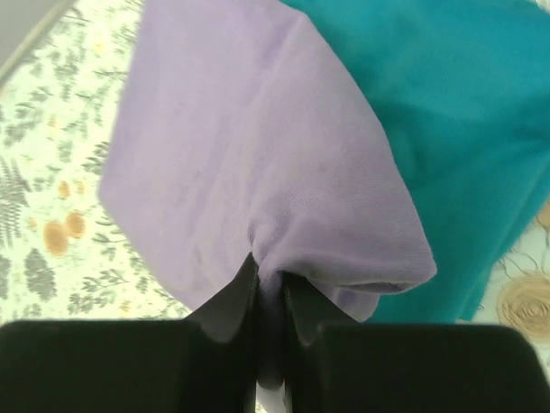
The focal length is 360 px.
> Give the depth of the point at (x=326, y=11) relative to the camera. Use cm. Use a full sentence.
The depth at the point at (x=326, y=11) is 21.7 cm.
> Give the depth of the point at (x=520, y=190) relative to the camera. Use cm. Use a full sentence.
The depth at the point at (x=520, y=190) is 18.1 cm.
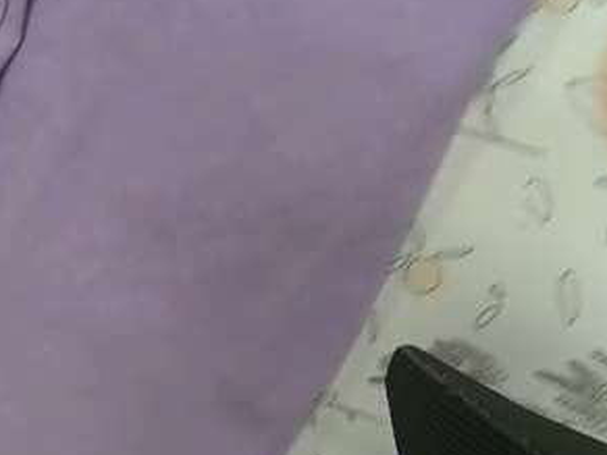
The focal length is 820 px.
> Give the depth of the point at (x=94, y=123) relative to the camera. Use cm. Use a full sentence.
The depth at the point at (x=94, y=123) is 24.6 cm.
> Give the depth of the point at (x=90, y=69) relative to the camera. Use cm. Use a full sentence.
The depth at the point at (x=90, y=69) is 24.7 cm.
